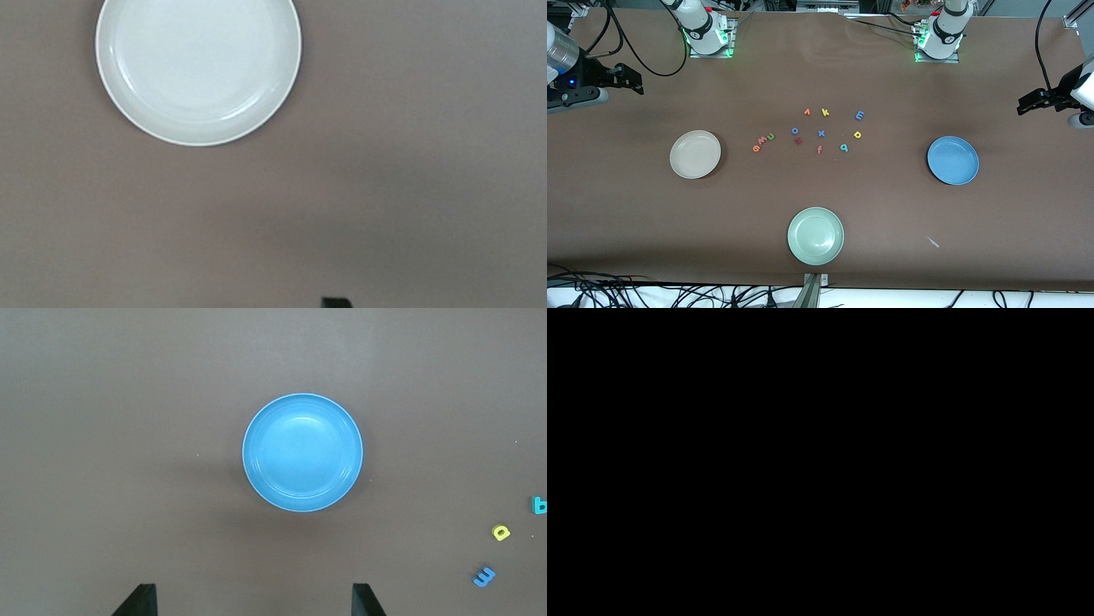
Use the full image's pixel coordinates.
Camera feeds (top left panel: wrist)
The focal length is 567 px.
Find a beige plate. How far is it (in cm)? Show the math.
Position in the image: (199, 44)
Opposite edges: (95, 44), (302, 44)
Size in pixels = 302 - 95 = 207 px
True size ~ 20.4 cm
Distance from the camera = focal length * true size / size in pixels = 567 * 20.4 / 207 = 55.9 cm
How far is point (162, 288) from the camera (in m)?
0.636
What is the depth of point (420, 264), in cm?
62.5
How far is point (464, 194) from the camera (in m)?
0.605
